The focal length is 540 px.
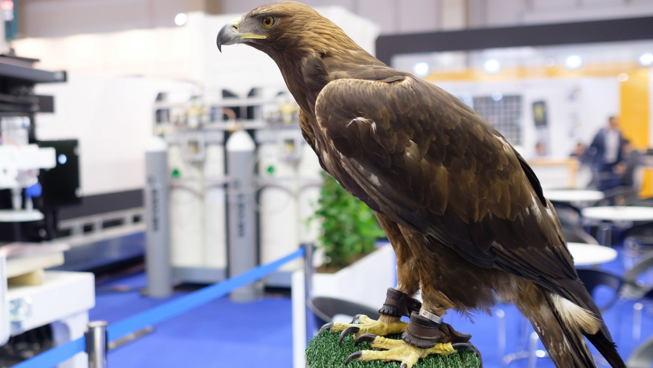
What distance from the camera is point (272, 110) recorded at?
524 cm

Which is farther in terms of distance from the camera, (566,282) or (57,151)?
(57,151)

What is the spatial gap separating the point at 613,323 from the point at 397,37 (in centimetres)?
397

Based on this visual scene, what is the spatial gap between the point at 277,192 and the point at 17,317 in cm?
318

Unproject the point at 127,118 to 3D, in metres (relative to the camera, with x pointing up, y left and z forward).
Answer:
(0.83, 2.53, 6.87)

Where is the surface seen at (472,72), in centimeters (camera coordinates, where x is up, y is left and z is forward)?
(150, -197, 727)

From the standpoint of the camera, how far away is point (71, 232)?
5.87 meters

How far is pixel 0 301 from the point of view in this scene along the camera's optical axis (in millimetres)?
2158

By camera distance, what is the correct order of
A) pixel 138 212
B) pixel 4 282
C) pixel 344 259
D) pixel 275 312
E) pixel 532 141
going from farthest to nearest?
pixel 532 141 → pixel 138 212 → pixel 275 312 → pixel 344 259 → pixel 4 282

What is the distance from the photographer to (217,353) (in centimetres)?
408

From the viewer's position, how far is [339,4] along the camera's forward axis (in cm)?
1230

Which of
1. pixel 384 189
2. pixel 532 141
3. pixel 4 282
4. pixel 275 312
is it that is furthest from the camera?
pixel 532 141

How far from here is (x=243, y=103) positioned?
5352 millimetres

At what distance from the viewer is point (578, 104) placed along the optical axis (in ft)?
28.2

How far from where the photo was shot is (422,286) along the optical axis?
0.98 m

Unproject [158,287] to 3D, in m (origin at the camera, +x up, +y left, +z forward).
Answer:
(-1.08, 1.77, 5.68)

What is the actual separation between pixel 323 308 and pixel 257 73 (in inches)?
153

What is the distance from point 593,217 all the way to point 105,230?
5171 mm

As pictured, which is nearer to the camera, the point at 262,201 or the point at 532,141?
the point at 262,201

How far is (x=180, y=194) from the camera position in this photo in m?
5.77

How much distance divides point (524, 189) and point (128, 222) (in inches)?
253

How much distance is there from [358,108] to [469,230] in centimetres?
30

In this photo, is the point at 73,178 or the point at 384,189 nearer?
the point at 384,189
